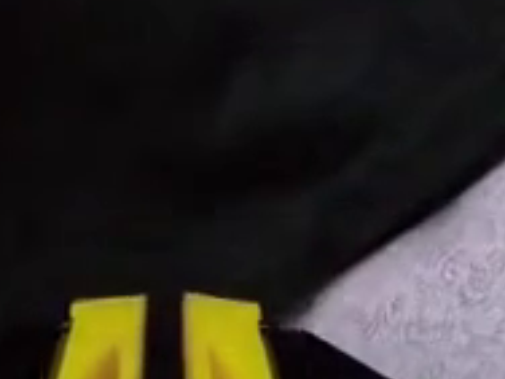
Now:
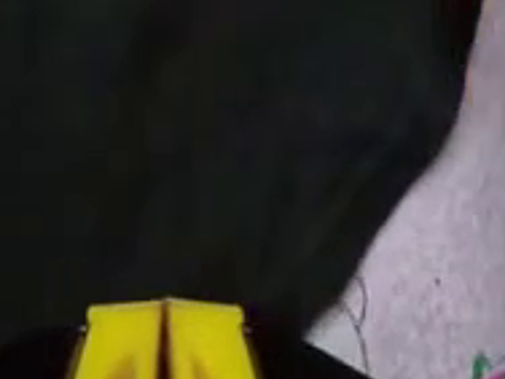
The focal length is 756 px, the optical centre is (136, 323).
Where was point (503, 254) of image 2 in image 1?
out of view
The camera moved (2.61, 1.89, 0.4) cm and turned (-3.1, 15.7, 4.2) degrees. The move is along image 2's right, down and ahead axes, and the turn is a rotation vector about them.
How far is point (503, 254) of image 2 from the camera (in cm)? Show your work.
Match in image 1: out of view, so can't triangulate
Depth ≈ 23.4 cm
